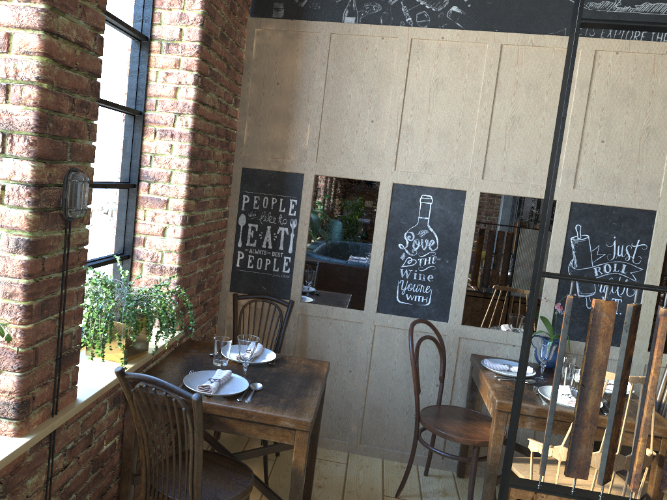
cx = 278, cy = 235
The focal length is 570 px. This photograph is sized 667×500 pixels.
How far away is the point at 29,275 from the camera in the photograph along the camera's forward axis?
5.05ft

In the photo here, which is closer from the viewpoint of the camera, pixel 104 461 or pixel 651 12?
pixel 104 461

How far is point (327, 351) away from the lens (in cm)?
346

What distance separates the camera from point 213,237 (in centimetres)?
322

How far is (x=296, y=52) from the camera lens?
3.35 metres

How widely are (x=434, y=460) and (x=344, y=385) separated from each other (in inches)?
26.9

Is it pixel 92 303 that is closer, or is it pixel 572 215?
pixel 92 303

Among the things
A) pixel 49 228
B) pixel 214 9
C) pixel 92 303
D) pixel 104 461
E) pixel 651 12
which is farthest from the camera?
pixel 651 12

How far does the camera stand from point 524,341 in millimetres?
1579

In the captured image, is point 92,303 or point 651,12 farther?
point 651,12

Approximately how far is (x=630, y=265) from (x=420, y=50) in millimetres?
1653

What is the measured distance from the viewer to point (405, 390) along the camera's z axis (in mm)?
3397

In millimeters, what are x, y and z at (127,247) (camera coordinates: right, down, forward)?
(-730, 60, 2764)

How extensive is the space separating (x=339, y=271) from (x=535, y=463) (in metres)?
1.40

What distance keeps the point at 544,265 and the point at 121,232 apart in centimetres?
229

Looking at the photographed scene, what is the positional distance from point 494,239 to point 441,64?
40.6 inches

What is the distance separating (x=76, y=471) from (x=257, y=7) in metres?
2.64

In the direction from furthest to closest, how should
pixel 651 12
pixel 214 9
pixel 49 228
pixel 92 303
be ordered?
pixel 651 12, pixel 214 9, pixel 92 303, pixel 49 228

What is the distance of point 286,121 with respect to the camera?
3.39 m

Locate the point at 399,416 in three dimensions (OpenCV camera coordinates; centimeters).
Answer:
(72, 108, 341)

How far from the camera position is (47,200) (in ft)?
5.15

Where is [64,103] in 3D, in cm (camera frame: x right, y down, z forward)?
(-60, -36, 159)

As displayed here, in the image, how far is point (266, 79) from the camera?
3.40m
